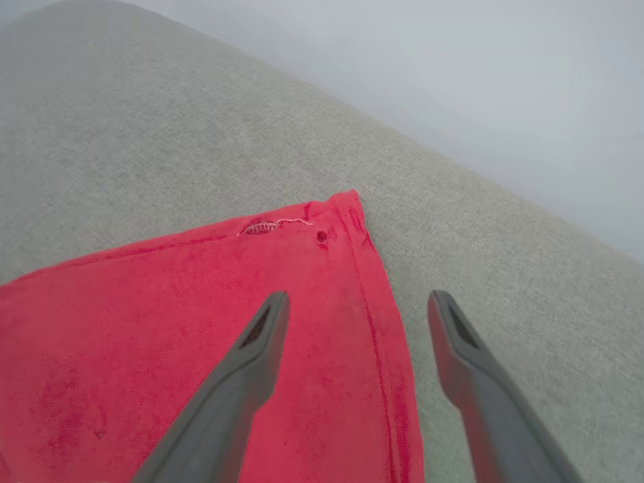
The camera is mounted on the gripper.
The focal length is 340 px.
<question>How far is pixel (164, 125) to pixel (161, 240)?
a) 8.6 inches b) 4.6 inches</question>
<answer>b</answer>
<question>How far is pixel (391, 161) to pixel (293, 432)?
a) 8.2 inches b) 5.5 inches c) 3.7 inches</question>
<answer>a</answer>
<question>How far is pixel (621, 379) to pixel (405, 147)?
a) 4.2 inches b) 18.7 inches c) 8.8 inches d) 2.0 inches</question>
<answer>c</answer>
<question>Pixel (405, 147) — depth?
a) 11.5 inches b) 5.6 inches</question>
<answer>a</answer>
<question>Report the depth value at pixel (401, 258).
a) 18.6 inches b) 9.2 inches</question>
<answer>b</answer>
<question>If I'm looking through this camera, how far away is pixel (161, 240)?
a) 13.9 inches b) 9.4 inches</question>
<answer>b</answer>
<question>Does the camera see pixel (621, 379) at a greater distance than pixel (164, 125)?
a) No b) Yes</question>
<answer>a</answer>
